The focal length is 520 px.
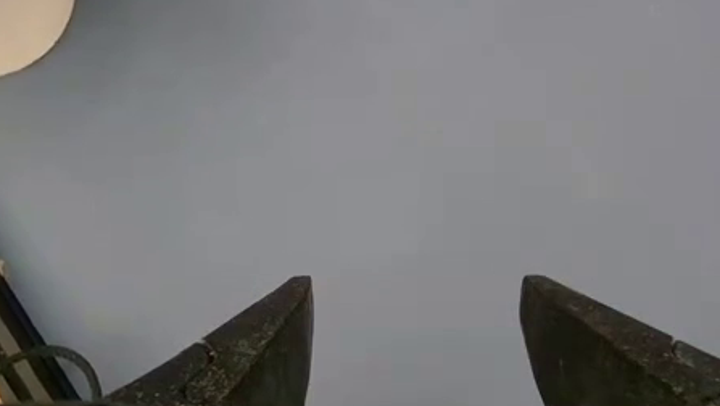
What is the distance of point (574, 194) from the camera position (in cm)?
27.8

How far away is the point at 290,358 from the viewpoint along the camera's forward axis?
0.09 meters

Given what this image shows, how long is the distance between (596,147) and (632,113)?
1.12 inches

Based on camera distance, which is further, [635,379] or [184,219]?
[184,219]

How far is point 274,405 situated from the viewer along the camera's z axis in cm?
7.7

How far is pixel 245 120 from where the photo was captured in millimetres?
288

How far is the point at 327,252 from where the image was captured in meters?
0.28

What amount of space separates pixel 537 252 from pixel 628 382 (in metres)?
0.21

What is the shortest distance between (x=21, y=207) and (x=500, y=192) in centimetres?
25.8

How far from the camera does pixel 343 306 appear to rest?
272mm

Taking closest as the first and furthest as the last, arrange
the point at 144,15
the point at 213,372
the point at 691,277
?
the point at 213,372
the point at 691,277
the point at 144,15

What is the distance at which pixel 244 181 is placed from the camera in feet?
0.93

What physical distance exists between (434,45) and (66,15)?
0.21 m

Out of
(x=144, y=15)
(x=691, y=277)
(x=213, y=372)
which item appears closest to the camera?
(x=213, y=372)

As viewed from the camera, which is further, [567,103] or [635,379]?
[567,103]

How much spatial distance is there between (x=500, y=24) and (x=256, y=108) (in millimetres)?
144

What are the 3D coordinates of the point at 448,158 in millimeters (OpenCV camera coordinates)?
(48, -24, 283)

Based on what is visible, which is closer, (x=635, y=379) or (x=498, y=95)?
(x=635, y=379)

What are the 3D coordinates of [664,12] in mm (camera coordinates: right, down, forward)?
(173, -109, 293)

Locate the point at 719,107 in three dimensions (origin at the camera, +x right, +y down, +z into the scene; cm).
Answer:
(19.9, -5.3, 28.3)

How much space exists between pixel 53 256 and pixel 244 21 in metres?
0.16

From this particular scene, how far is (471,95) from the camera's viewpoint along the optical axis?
0.944 feet

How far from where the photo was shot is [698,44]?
0.29 meters
